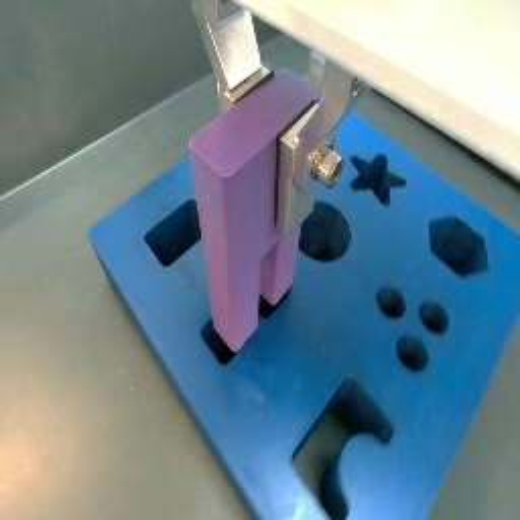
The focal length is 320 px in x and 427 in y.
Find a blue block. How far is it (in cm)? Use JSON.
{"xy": [399, 340], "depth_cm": 19.0}
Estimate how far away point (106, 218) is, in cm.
22.5
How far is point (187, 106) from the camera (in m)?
0.373
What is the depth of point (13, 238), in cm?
28.0
